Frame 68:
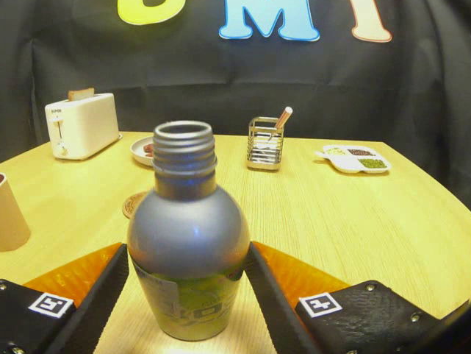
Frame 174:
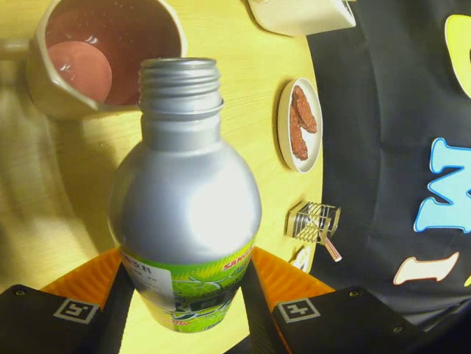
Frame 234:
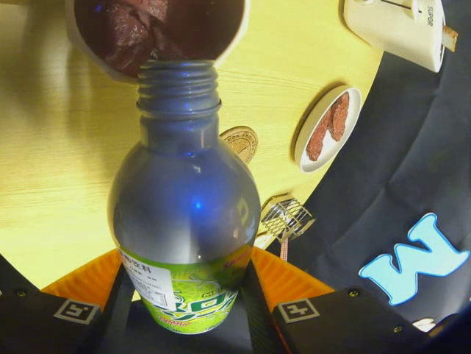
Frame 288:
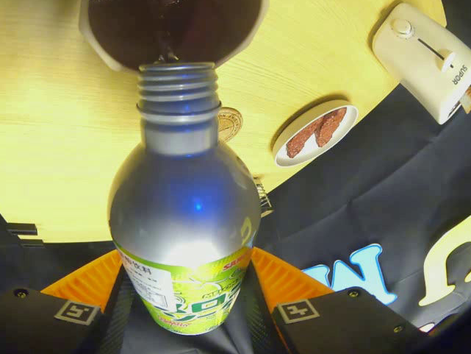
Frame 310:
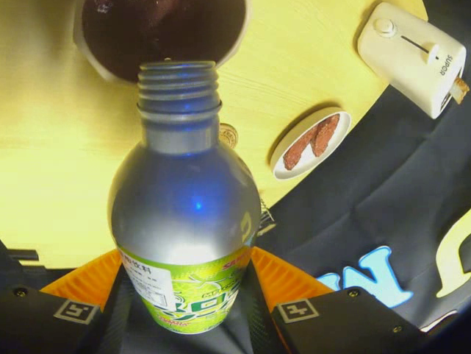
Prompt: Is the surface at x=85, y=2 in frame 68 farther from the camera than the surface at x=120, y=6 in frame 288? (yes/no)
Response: Yes.

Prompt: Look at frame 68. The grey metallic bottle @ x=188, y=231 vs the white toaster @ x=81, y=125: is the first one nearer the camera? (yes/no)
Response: Yes.

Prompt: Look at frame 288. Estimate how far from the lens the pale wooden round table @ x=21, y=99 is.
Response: Approximately 6.4 inches.

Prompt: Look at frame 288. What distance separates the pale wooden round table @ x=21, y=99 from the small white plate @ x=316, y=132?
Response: Approximately 19.3 inches.

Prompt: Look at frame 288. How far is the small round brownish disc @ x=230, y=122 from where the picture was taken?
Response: Approximately 13.7 inches.

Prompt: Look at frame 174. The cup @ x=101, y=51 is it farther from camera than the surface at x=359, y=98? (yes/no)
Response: No.

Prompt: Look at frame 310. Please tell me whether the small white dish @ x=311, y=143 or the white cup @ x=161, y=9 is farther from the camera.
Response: The small white dish.

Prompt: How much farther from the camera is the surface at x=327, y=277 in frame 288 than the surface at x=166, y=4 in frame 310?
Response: 21.9 inches.

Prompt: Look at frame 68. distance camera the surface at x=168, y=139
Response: Approximately 3.6 inches.

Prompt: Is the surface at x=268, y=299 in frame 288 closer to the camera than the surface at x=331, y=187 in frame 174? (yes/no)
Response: Yes.

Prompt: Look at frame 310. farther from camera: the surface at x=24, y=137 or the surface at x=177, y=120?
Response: The surface at x=24, y=137.

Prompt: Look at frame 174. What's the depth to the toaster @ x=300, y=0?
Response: Approximately 11.0 inches.

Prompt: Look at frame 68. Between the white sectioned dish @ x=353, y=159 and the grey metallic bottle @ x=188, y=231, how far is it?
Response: Approximately 18.9 inches.

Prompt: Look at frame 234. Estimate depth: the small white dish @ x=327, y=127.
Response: Approximately 17.4 inches.

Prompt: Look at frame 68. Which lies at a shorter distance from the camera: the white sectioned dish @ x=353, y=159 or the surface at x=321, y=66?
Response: The white sectioned dish @ x=353, y=159.

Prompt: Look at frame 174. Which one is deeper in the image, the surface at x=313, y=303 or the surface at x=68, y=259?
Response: The surface at x=68, y=259.

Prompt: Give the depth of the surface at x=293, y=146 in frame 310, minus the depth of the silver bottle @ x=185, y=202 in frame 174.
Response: 14.2 inches.

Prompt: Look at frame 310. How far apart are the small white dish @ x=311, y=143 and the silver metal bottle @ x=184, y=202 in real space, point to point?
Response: Approximately 17.5 inches.

